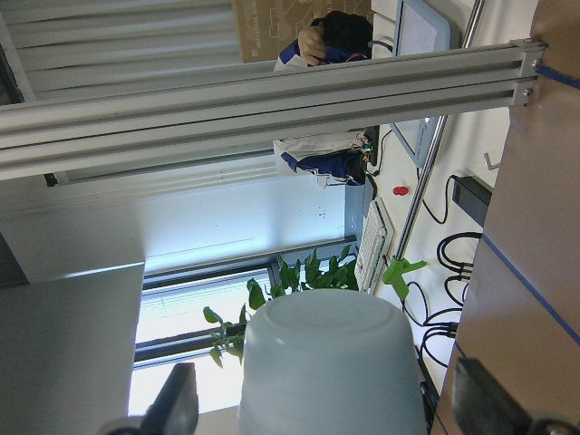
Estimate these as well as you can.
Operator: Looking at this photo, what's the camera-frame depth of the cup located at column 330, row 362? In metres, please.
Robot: Estimated at 0.116 m.
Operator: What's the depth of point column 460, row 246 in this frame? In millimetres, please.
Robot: Somewhere near 786 mm.
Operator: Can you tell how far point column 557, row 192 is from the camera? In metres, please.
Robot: About 0.449 m.
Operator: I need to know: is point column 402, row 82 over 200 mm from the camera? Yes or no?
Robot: Yes.
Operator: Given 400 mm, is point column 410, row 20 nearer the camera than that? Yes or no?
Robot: No.
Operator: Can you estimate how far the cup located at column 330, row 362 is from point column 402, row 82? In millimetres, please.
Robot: Straight line: 363 mm.
